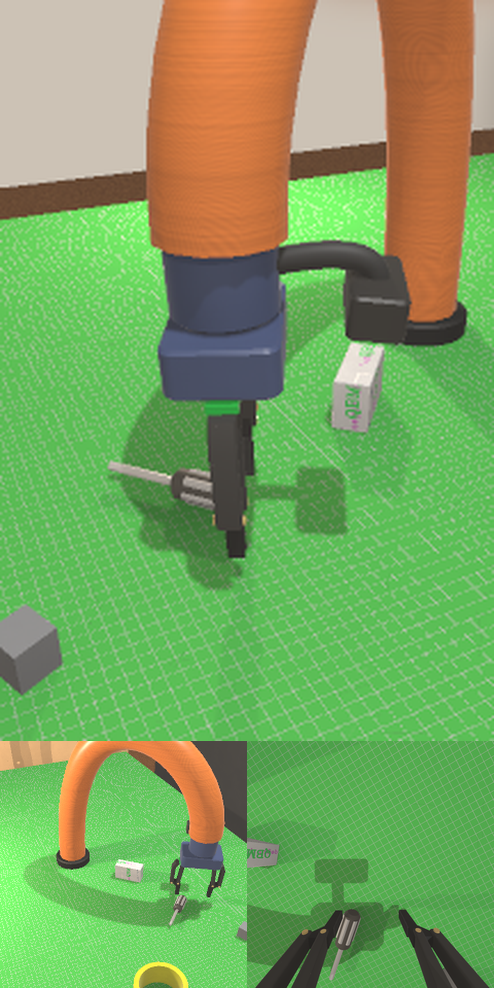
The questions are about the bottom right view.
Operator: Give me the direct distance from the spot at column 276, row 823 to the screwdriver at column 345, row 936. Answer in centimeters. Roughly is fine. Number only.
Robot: 17
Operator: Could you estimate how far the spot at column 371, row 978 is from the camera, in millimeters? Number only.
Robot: 159
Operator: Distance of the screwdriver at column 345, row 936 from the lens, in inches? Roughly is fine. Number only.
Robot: 5
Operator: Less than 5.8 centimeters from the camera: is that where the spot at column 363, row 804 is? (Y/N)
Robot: N.
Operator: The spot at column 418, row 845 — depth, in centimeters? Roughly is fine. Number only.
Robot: 14
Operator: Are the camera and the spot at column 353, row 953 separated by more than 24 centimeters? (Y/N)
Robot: N.
